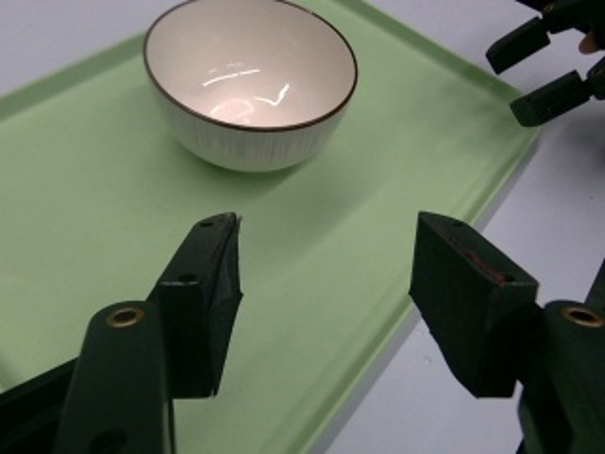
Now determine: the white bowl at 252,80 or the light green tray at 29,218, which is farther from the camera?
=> The white bowl
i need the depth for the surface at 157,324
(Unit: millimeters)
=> 67 mm
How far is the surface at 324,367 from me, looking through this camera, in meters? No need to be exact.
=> 0.20 m
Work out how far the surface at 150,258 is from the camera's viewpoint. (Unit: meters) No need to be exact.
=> 0.22 m
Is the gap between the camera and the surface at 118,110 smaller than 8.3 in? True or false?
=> False
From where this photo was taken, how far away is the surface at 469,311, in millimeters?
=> 79 mm
